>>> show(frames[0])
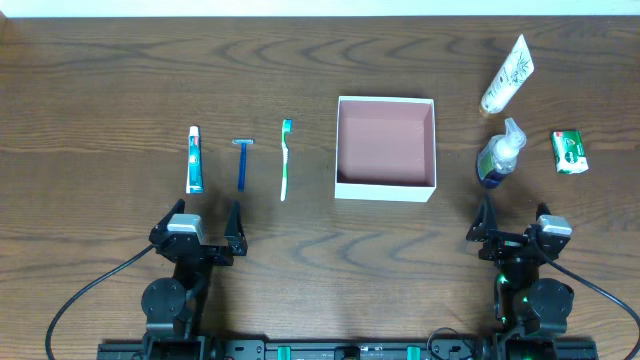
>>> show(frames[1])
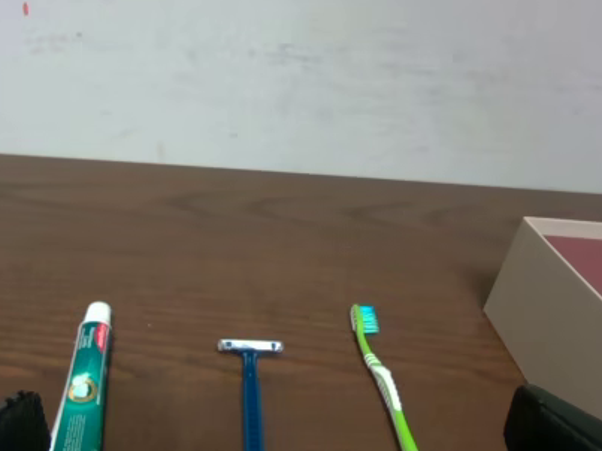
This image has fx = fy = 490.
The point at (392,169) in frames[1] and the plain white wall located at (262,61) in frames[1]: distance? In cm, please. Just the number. 21.4
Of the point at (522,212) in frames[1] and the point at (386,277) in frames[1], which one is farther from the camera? point at (522,212) in frames[1]
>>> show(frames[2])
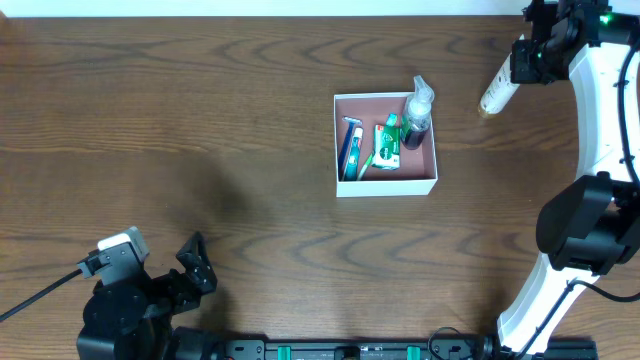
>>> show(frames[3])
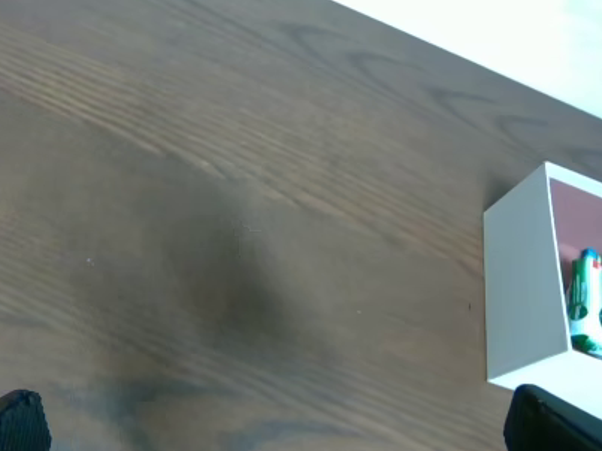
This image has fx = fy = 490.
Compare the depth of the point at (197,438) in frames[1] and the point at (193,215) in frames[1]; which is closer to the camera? point at (197,438) in frames[1]
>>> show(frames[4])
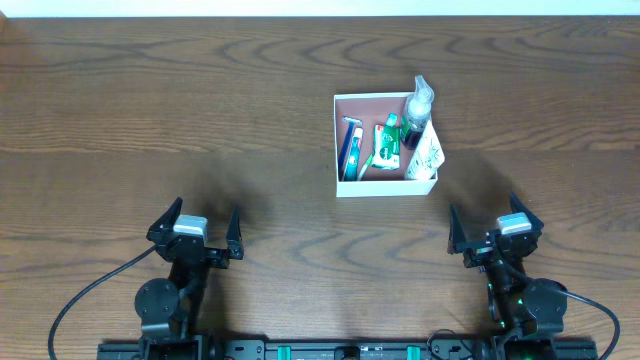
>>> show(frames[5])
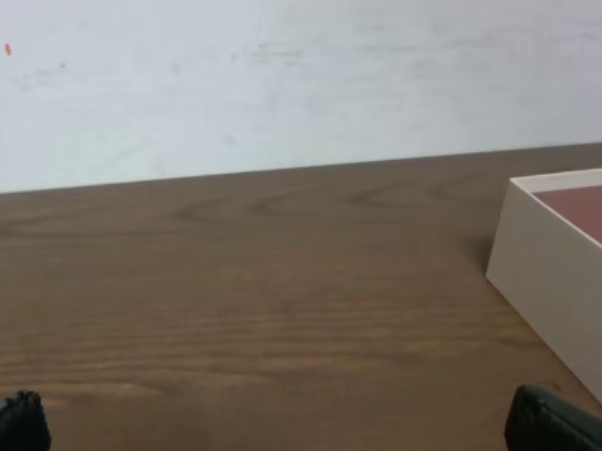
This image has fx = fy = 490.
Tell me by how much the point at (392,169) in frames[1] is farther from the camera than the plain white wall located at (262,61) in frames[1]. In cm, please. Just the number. 9.2
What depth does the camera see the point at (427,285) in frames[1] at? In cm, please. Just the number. 44.5
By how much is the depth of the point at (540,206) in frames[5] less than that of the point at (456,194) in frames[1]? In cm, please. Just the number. 29.1
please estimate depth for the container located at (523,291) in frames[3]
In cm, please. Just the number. 42.3
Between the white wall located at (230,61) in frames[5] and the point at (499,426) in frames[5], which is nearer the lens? point at (499,426) in frames[5]
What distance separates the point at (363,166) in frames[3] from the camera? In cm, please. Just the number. 51.0
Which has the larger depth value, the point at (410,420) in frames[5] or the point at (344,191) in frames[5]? point at (344,191) in frames[5]
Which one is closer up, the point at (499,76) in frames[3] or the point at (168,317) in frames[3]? point at (168,317) in frames[3]
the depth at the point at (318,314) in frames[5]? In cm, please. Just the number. 38.0
